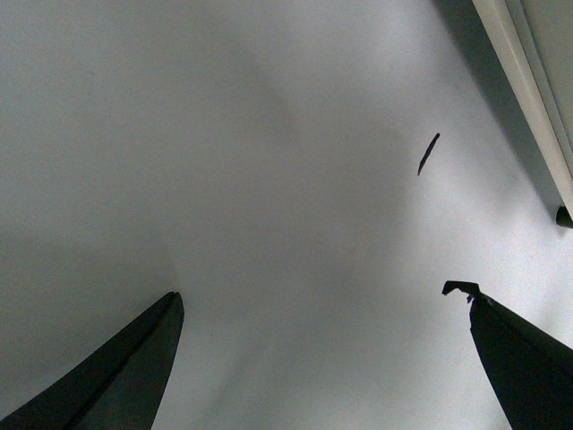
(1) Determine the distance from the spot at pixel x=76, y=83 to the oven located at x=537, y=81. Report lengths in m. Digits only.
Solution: 0.164
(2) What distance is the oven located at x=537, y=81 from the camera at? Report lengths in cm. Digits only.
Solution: 14.3
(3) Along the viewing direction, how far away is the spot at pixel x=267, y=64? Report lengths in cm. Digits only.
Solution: 10.6
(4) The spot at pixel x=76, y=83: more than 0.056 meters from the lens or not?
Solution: Yes
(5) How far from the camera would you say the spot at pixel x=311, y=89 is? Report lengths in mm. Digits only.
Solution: 117
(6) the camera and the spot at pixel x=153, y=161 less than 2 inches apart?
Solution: No
